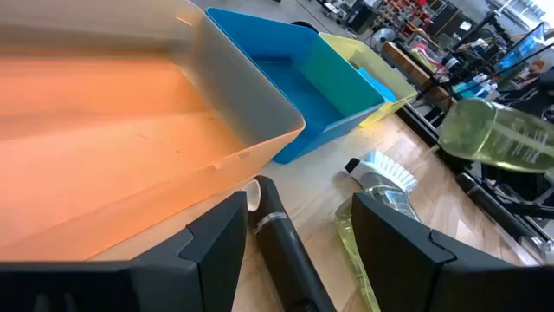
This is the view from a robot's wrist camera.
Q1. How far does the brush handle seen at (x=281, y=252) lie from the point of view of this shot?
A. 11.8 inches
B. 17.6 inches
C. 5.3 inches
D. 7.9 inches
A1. D

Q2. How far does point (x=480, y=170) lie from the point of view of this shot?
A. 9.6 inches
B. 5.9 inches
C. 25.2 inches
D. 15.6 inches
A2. C

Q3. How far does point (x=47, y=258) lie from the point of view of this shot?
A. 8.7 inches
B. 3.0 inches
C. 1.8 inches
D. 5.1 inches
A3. D

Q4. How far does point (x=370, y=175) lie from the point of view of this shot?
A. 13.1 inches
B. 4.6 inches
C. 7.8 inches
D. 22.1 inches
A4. A

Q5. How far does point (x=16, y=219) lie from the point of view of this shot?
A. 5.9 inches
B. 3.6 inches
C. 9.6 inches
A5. A

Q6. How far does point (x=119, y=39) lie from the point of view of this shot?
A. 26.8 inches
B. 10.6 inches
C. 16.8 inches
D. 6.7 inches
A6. B

